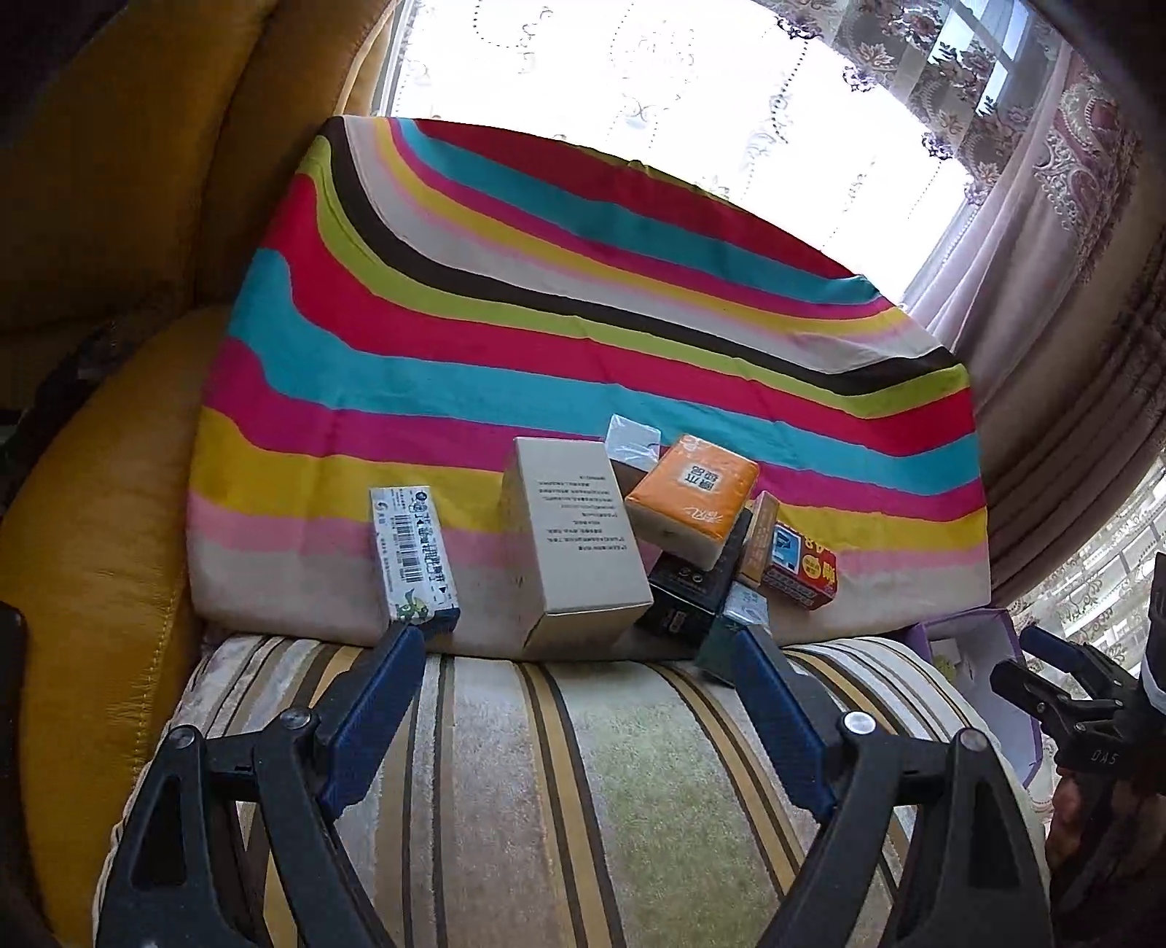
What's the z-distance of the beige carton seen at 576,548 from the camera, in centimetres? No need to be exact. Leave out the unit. 19
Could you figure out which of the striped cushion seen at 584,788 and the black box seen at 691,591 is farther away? black box
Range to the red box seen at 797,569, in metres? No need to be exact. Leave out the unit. 0.26
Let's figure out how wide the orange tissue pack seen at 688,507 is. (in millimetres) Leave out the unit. 49
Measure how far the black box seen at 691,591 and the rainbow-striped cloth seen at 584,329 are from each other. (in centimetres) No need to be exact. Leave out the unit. 29
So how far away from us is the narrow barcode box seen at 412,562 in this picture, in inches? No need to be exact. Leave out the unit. 7
